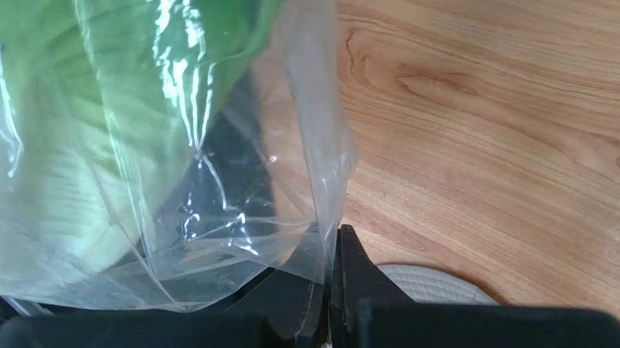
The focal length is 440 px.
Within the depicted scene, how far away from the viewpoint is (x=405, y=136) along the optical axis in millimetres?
273

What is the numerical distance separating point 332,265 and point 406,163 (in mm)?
180

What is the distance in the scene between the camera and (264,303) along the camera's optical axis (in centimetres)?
8.2

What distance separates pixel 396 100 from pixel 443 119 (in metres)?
0.032

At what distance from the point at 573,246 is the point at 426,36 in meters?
0.145

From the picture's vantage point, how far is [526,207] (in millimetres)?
242

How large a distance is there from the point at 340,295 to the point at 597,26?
213 mm

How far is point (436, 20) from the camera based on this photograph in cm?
25.5

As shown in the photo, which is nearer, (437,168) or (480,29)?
(480,29)

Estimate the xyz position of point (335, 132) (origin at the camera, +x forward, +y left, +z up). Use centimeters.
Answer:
(28.7, -1.7, 2.7)

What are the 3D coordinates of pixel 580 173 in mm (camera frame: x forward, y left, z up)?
(227, -144, 0)

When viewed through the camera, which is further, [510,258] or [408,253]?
[408,253]

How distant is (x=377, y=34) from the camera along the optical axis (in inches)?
10.77

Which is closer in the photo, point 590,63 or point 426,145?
point 590,63

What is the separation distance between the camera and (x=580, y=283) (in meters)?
0.233

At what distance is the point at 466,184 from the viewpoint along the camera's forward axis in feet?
0.843

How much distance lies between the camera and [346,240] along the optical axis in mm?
126
